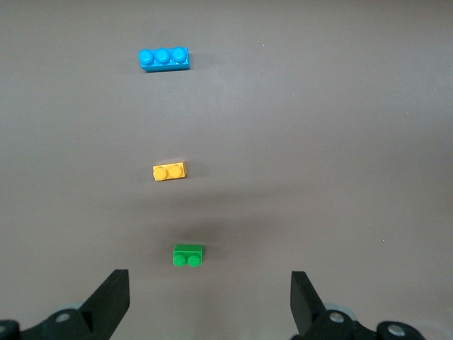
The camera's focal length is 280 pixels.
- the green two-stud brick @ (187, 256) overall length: 64 mm
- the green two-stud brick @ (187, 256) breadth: 45 mm
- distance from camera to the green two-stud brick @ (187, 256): 599 mm
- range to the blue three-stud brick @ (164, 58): 522 mm
